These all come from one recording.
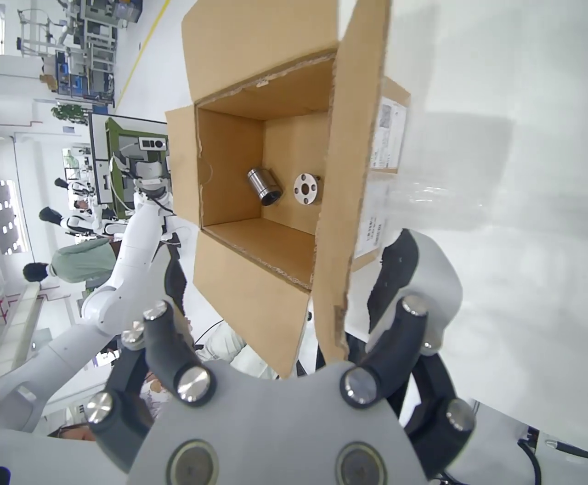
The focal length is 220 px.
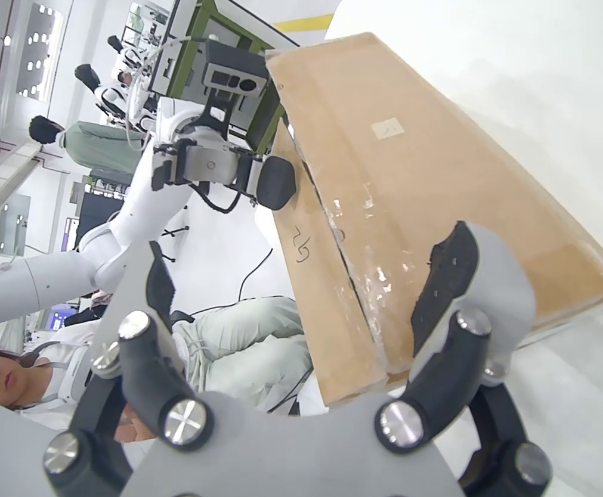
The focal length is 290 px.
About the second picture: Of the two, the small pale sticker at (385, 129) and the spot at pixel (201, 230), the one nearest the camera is the small pale sticker at (385, 129).
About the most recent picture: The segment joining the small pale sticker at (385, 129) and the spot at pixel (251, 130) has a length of 202.5 cm.
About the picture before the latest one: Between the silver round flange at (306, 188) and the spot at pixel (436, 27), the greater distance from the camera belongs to the silver round flange at (306, 188).
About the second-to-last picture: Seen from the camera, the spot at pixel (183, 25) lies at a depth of 31.5 cm.
